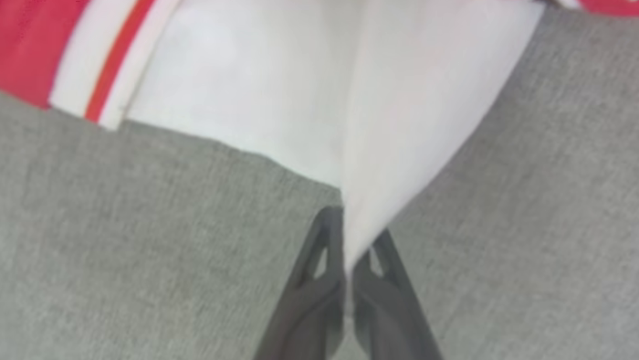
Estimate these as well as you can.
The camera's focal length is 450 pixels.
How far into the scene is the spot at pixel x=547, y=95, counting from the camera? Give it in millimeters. about 108 millimetres
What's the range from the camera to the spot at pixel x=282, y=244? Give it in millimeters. about 129 millimetres
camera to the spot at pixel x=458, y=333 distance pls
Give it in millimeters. about 128 millimetres
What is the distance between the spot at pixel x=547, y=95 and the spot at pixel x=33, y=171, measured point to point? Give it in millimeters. about 146 millimetres
